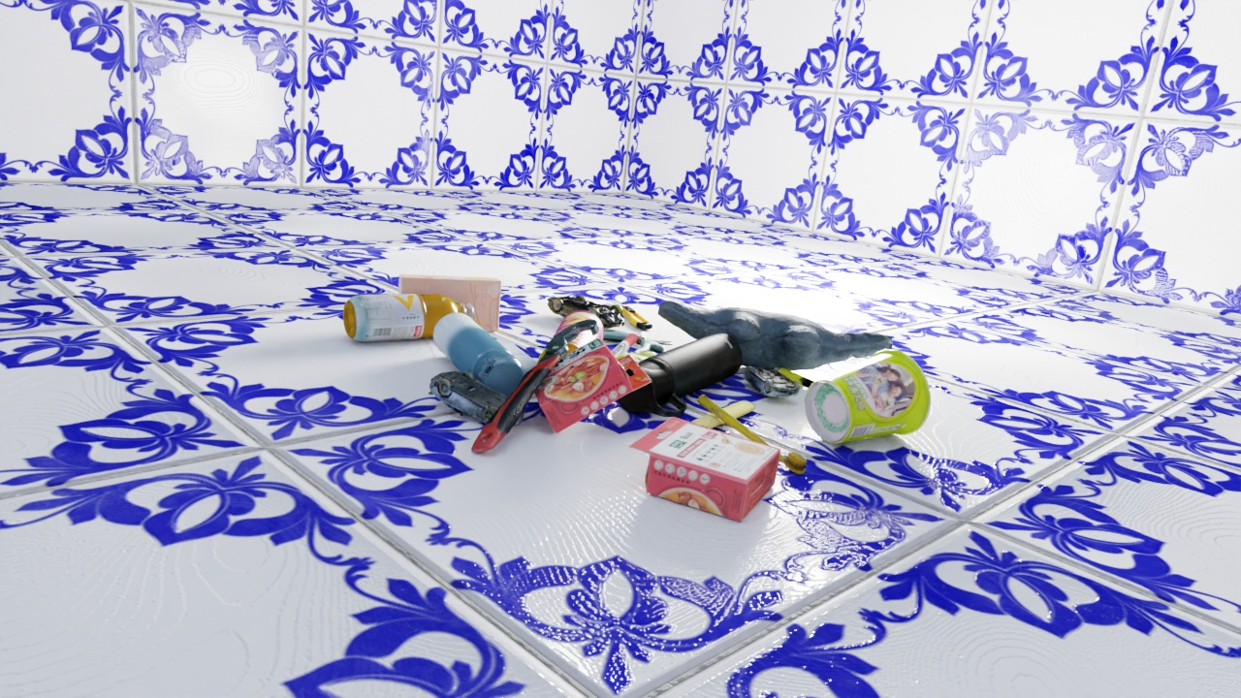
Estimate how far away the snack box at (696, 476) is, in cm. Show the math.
Edges: (631, 446), (771, 487)
True span across the line of sight: about 14.9 cm
Apparent span = sqrt((771 - 631)^2 + (487 - 446)^2) = 146 px
Focal length: about 890 px
Depth = focal length * true span / apparent span = 890 * 14.9 / 146 = 90.8 cm
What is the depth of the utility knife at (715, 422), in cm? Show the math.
Edges: (692, 423), (755, 406)
True span across the line of sight: about 8.0 cm
Apparent span = sqrt((755 - 692)^2 + (423 - 406)^2) = 65 px
Depth = focal length * true span / apparent span = 890 * 8.0 / 65 = 109.5 cm
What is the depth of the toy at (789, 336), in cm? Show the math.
Edges: (658, 313), (891, 347)
True span across the line of sight: about 35.8 cm
Apparent span = sqrt((891 - 658)^2 + (347 - 313)^2) = 235 px
Depth = focal length * true span / apparent span = 890 * 35.8 / 235 = 135.6 cm
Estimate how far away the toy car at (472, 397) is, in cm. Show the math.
Edges: (434, 376), (496, 413)
True span across the line of sight: about 8.5 cm
Apparent span = sqrt((496 - 434)^2 + (413 - 376)^2) = 72 px
Depth = focal length * true span / apparent span = 890 * 8.5 / 72 = 105.1 cm
